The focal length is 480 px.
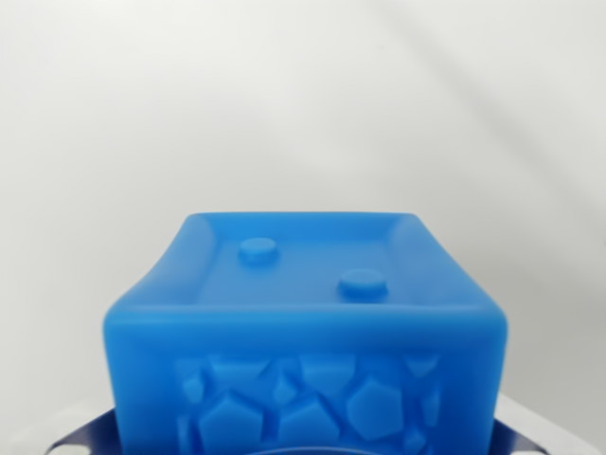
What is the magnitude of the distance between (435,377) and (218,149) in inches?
6.86

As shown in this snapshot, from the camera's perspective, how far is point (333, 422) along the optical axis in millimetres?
71

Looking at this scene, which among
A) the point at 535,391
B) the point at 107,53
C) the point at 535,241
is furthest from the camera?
the point at 535,391

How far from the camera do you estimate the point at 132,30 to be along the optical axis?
0.207 m

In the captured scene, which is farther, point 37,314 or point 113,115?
point 37,314

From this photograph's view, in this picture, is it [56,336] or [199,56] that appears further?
[56,336]

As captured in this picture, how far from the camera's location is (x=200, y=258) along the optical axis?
8.7 cm

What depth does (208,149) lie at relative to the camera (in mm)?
223

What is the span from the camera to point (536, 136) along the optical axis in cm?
22.2

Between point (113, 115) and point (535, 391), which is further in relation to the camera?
point (535, 391)

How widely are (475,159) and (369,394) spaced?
0.179 metres

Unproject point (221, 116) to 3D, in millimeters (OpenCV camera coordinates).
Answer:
(-40, -51, 218)

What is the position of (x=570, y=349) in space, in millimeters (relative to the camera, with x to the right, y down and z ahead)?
(137, 63, 254)

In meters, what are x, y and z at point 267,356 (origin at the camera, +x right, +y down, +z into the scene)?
(-0.006, 0.018, 0.069)

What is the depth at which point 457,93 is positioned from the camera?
0.216m

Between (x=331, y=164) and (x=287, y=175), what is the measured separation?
0.071 ft

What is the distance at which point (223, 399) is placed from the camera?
0.228ft

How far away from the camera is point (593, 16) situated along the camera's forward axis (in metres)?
0.207

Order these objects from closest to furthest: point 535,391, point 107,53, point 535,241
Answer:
point 107,53
point 535,241
point 535,391

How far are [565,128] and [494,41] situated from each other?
52 mm

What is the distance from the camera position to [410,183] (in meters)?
0.228

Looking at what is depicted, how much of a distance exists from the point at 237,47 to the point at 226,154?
1.85 inches
